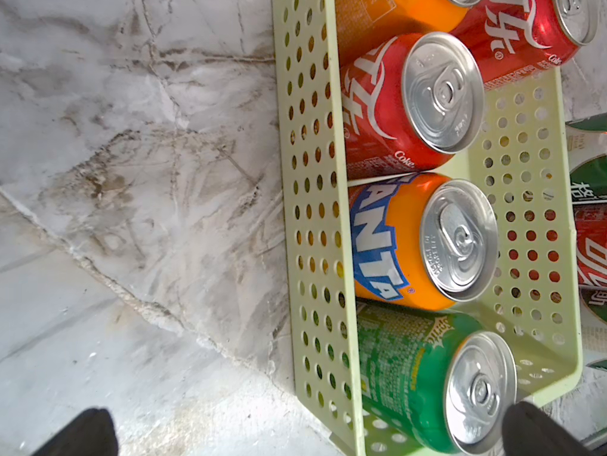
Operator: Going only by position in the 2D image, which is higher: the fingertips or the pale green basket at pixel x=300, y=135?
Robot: The pale green basket at pixel x=300, y=135 is higher in the 2D image.
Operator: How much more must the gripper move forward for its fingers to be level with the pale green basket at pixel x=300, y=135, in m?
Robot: That'd be 0.171 meters.
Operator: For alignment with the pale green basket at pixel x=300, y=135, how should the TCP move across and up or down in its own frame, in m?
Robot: Shift 0.005 meters left and 0.009 meters up.
